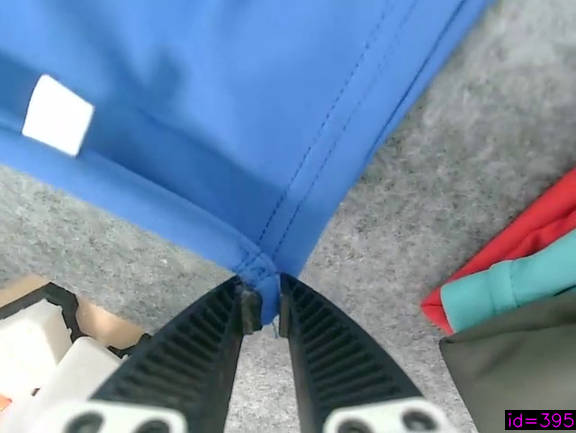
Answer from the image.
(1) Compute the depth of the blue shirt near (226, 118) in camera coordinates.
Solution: 5.5 in.
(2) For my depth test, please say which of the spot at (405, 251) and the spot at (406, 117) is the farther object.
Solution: The spot at (405, 251).
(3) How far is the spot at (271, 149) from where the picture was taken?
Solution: 5.6 in.
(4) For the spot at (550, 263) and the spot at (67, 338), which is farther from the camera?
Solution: The spot at (67, 338).
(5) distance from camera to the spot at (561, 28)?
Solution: 5.0 in.
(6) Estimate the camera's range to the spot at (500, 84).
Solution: 5.3 in.
